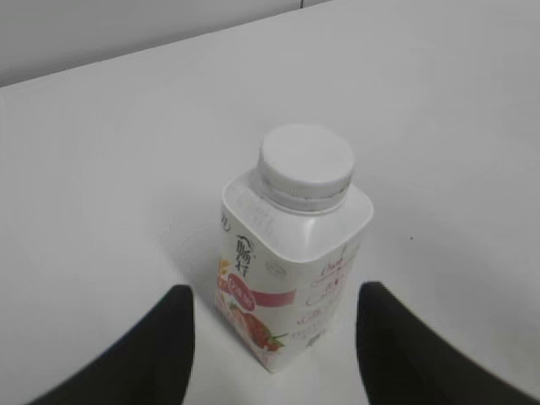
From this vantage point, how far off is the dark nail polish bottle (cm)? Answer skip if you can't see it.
skip
